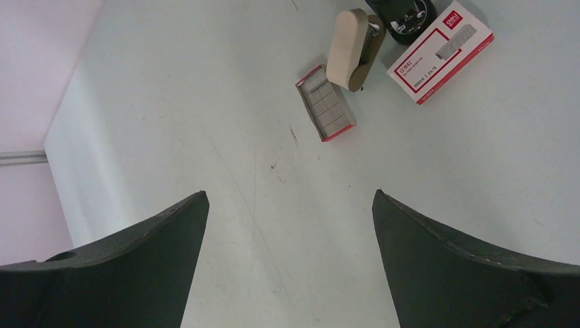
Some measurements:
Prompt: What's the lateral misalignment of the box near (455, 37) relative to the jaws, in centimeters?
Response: right: 12.2 cm

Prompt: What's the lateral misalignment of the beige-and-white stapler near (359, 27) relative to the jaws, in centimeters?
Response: right: 5.3 cm

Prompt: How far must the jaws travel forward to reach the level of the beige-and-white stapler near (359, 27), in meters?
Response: 0.141 m

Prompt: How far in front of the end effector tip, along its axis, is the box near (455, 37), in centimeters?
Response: 12.5 cm

